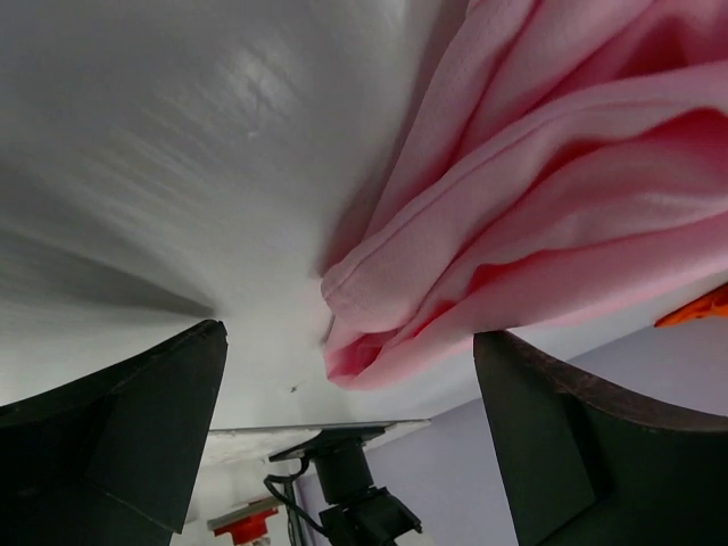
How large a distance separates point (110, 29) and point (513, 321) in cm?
11.2

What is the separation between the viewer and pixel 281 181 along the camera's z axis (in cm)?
10.1

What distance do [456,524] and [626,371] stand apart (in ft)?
1.22

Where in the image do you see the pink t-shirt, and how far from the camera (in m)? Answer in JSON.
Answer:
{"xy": [535, 182], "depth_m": 0.109}

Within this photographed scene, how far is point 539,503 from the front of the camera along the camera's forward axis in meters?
0.10

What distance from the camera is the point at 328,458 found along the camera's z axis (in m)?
0.52

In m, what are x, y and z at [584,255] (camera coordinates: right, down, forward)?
(0.055, -0.006, 0.113)

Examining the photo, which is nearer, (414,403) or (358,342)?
(358,342)

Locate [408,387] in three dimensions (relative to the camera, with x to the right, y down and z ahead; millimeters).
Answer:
(39, 100, 415)

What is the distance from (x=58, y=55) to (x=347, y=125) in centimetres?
5.0

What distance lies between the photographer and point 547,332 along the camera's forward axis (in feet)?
1.36

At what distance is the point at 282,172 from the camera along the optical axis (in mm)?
98

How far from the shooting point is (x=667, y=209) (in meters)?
0.10

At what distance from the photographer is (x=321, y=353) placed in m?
0.23

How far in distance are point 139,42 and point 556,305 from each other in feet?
0.36

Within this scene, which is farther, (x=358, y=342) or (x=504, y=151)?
(x=358, y=342)

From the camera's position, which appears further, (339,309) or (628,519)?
(339,309)

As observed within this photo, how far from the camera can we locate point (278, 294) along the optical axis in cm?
15.0
